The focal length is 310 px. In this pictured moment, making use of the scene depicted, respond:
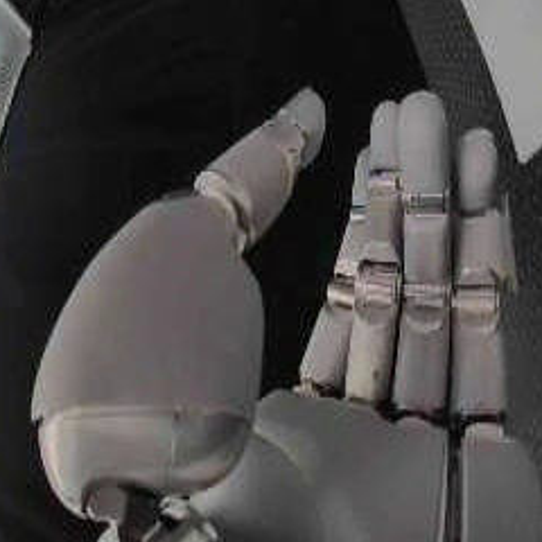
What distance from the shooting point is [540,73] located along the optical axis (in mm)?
124

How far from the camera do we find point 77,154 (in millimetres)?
1125

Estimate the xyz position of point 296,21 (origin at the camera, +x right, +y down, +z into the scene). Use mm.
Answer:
(79, -637, 851)

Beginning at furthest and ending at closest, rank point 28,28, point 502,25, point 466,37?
point 28,28 → point 466,37 → point 502,25

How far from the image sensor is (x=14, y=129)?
1379 millimetres

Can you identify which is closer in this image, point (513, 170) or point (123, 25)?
point (513, 170)

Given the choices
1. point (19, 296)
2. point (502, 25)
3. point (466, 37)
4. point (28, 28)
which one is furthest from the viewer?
point (28, 28)

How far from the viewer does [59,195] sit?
1132 millimetres

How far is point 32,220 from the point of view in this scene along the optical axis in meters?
1.183

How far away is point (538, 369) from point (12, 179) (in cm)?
200.4

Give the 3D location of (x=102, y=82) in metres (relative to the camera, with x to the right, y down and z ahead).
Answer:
(-0.755, -0.641, 1.140)

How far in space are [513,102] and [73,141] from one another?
1481 millimetres

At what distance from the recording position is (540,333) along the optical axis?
0.177 m

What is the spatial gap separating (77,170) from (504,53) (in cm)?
137.5

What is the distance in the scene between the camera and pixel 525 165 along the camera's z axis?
16.9cm

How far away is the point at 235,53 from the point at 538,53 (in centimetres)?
96.5

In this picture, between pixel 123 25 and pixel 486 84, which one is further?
pixel 123 25

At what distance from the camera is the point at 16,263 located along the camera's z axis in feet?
3.889

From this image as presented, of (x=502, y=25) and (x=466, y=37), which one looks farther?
(x=466, y=37)

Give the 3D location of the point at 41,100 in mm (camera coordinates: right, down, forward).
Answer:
(-1265, -693, 1306)

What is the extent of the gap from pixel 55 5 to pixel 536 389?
2546mm

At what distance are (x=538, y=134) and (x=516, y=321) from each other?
0.133m

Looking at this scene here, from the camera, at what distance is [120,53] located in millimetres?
1129
